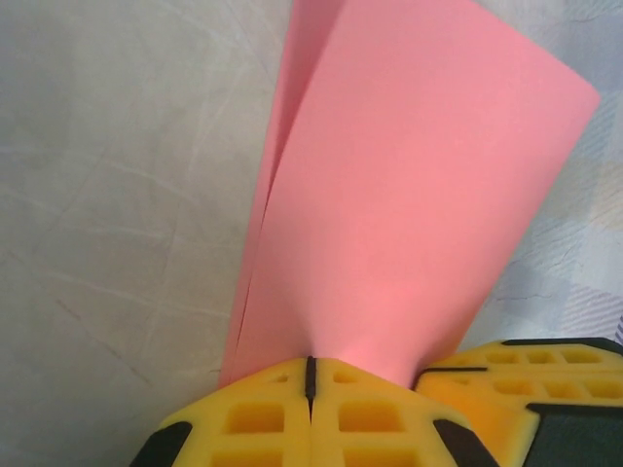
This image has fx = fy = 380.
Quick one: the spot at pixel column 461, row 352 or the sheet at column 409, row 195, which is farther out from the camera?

The spot at pixel column 461, row 352.

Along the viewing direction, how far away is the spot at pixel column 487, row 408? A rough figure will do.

11 cm.

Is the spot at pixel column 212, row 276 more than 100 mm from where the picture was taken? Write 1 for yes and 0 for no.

0

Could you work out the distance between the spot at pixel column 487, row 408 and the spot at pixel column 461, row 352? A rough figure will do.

3 cm.

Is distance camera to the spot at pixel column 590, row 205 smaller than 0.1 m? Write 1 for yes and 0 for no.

0

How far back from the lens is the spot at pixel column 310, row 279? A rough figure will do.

8 cm.

